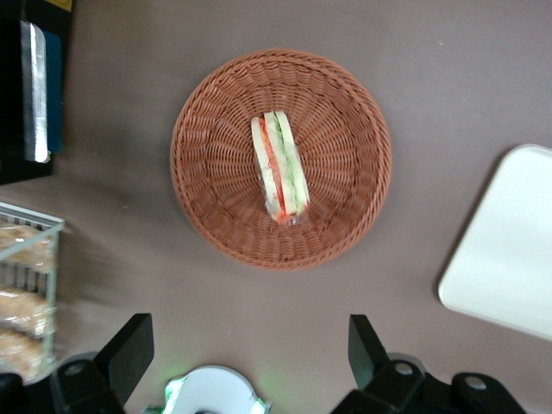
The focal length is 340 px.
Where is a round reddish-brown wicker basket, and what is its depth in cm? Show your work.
Pixel: (208, 208)
Opposite edges: (171, 152), (391, 166)
Apparent span = √((391 - 171)² + (166 - 152)²) = 220 px
True span ≈ 29.2 cm
Distance from the camera = focal length · true span / apparent span = 340 · 29.2 / 220 = 45.1 cm
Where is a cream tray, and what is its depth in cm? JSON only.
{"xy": [509, 251], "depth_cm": 50.0}
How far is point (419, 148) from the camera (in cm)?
47.1
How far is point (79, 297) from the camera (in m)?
0.60
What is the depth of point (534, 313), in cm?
52.7
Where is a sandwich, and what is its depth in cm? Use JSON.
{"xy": [279, 167], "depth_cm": 40.5}
